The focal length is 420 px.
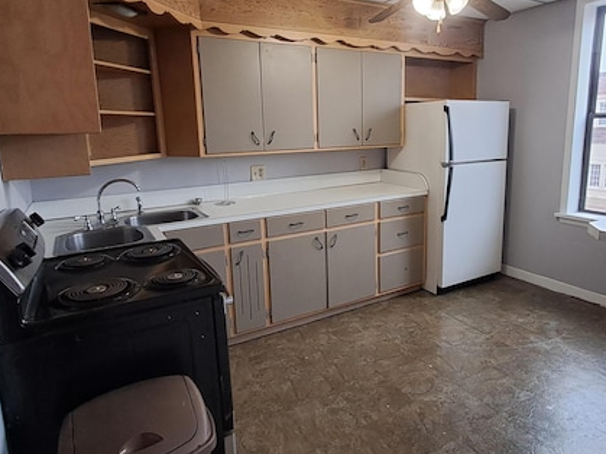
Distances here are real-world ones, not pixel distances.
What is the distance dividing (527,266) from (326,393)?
2453 millimetres

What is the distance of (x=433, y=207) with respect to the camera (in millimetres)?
3482

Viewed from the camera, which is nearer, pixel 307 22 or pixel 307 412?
pixel 307 412

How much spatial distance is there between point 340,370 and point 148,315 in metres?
1.50

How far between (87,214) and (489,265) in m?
3.29

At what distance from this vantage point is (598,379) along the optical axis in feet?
7.71

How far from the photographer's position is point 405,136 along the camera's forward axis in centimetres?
367

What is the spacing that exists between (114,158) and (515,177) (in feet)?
10.9

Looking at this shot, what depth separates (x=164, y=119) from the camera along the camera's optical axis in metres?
2.98

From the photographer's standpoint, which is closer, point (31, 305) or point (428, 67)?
point (31, 305)

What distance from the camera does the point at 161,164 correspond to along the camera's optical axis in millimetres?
3112

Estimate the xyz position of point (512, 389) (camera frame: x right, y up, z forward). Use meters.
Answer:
(1.17, -0.90, 2.31)

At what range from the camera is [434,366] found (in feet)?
8.44

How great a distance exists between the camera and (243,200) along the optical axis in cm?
332

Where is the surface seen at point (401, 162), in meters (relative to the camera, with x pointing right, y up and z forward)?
(0.91, 0.59, 3.77)

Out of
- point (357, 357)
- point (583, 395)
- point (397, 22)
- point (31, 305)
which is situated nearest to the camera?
point (31, 305)

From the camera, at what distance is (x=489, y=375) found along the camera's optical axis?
2456 mm

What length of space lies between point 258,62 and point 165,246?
1617 millimetres

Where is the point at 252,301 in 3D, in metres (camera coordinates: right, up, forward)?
(-0.34, -0.50, 2.94)

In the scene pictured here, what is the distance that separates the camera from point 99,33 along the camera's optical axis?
2671mm

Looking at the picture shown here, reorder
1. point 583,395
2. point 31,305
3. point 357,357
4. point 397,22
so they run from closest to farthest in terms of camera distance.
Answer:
point 31,305 < point 583,395 < point 357,357 < point 397,22

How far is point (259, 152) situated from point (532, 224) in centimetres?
251

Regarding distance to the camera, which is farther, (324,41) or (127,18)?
(324,41)
